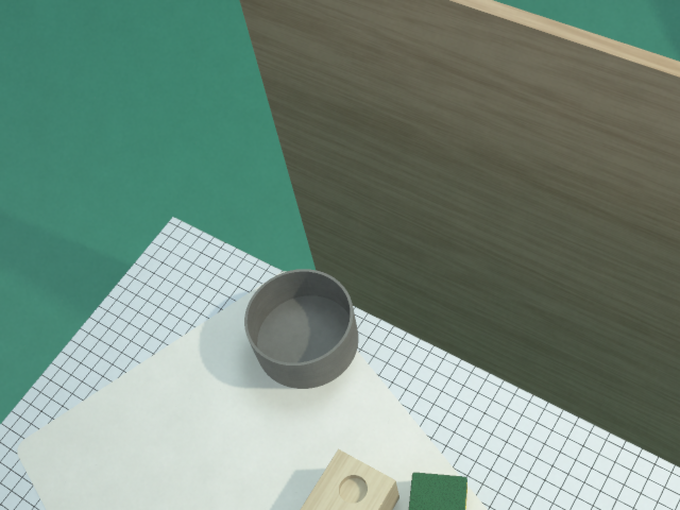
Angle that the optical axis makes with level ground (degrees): 56
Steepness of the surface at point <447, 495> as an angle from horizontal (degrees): 0
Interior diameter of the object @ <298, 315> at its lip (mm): 127
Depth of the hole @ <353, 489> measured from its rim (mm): 10
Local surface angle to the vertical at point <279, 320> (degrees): 90
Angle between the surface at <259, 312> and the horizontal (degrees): 89
